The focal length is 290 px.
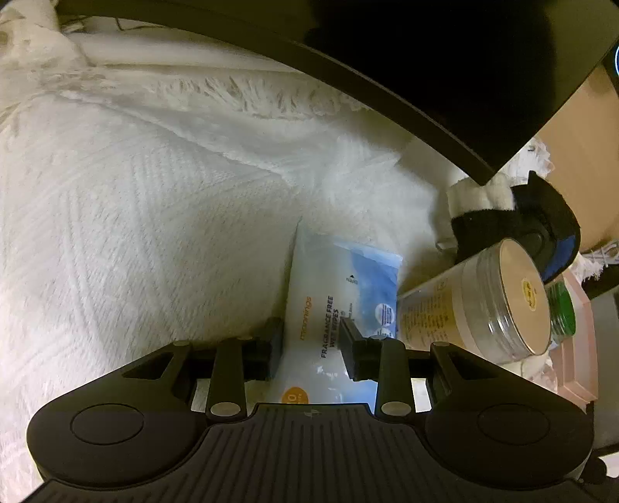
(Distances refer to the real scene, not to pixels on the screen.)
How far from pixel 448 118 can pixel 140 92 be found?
205 millimetres

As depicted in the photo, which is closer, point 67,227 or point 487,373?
point 487,373

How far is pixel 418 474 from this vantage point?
4.1 cm

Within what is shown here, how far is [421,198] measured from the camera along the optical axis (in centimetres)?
26.3

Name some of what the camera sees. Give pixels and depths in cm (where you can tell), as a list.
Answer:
- blue-and-white wet wipes pack [340, 294]
- clear plastic jar [495, 306]
- white knitted blanket [135, 232]: 11.0 cm

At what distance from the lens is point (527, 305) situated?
0.416 ft

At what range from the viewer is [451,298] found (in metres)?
0.148

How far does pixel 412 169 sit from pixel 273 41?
165mm

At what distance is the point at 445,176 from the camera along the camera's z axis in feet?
0.844

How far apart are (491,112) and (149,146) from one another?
20.9cm

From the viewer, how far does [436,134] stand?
170 millimetres

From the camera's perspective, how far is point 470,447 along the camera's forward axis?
4.6cm

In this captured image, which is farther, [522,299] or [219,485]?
[522,299]

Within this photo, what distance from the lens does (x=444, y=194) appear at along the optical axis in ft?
0.880

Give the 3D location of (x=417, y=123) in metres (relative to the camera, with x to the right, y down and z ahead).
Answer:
(0.070, -0.093, 0.168)

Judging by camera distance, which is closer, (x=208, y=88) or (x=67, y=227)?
(x=67, y=227)

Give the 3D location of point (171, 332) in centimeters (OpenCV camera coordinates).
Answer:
(-5.9, 2.9, 10.8)

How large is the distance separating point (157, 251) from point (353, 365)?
94mm
